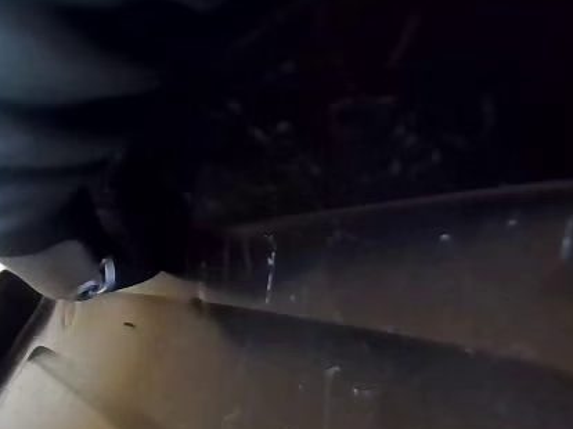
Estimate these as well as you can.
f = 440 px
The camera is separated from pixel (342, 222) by nine centimetres.
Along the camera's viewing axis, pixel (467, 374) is six centimetres out.
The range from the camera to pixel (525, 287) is six centimetres.
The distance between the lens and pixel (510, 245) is seven centimetres.
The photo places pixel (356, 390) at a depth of seven centimetres.
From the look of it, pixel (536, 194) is seven centimetres from the camera.
